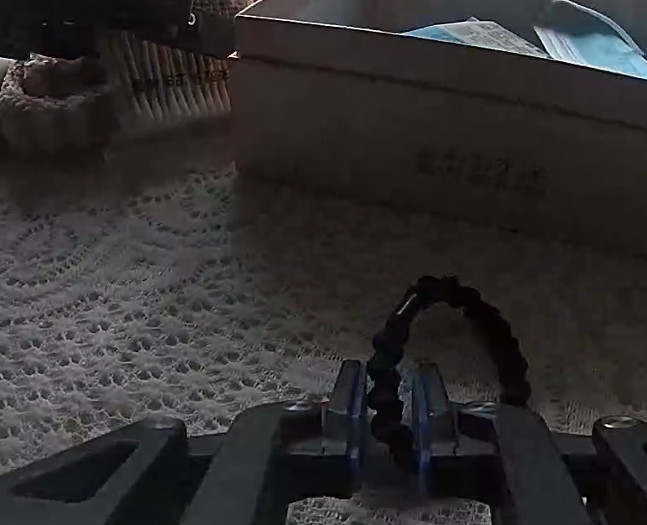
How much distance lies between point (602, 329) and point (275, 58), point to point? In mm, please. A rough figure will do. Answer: 148
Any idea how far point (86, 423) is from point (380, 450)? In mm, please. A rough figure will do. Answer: 82
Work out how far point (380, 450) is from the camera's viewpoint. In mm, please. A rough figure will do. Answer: 154
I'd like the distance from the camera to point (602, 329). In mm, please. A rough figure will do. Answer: 187
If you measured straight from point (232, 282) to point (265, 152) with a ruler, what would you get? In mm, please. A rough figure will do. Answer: 63
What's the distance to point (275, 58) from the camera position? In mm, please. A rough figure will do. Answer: 220
